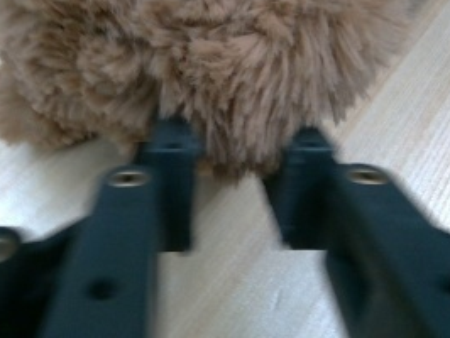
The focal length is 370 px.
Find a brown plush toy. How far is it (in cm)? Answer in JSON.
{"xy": [230, 29], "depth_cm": 9.1}
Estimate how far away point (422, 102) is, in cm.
17.9
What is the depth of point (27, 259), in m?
0.062
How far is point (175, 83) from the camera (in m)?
0.093
